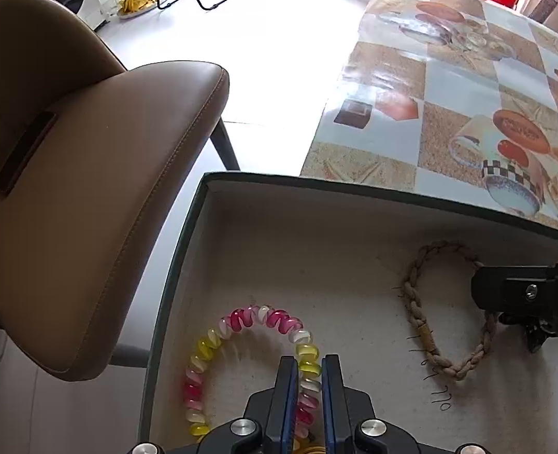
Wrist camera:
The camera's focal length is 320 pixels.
Which one is deeper in the image, the brown leather chair at pixel [49, 178] or the shallow box at pixel [184, 261]?
=> The brown leather chair
How far is pixel [530, 251] from pixel [165, 440], in cm?
=> 20.2 centimeters
Which one is farther, camera-wise: pixel [162, 73] or pixel [530, 251]?
=> Pixel [162, 73]
